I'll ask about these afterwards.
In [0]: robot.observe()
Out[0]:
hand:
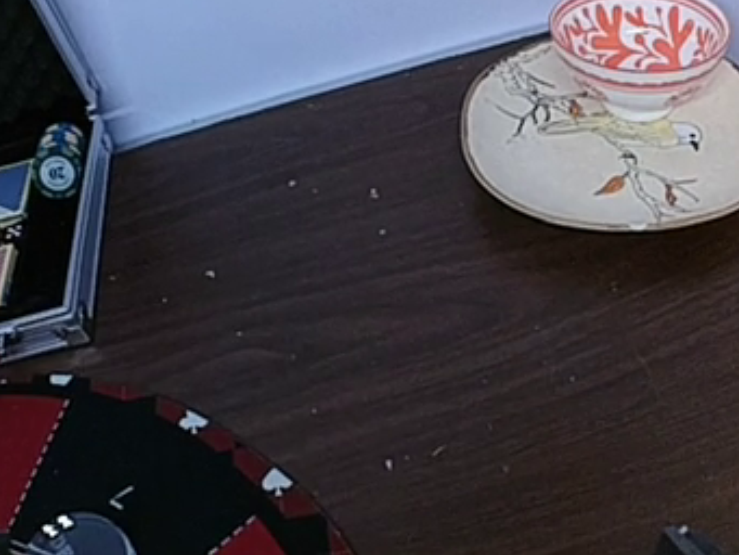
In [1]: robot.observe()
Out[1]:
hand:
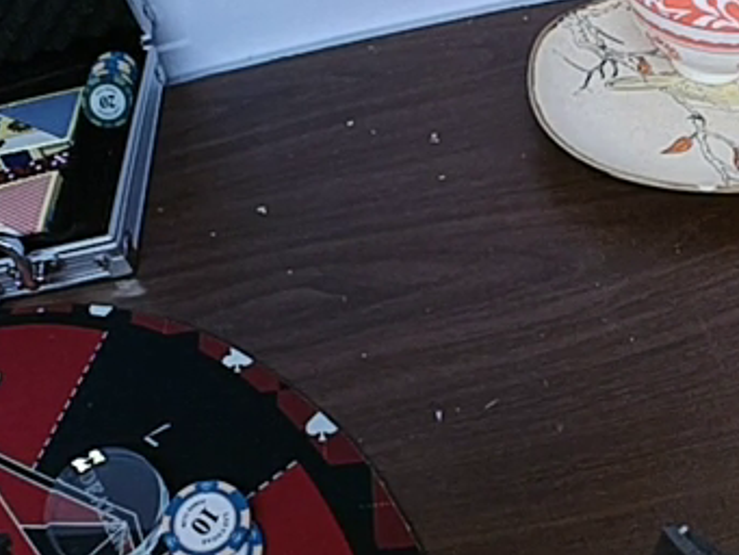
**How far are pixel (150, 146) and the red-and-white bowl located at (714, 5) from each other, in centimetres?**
Looks like 38.6 centimetres.

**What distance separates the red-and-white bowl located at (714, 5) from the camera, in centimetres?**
Its depth is about 42.1 centimetres.

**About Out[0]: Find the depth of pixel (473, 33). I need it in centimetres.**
56.9 centimetres, roughly.

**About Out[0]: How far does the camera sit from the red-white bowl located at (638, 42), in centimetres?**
The depth is 45.8 centimetres.

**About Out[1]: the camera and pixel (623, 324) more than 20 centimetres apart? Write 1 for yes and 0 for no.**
1

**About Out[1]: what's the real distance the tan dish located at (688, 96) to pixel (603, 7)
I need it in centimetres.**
Somewhere around 9.8 centimetres.

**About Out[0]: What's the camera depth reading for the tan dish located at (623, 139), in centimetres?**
Around 43.0 centimetres.

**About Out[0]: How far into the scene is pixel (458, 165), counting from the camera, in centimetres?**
46.4 centimetres or so.

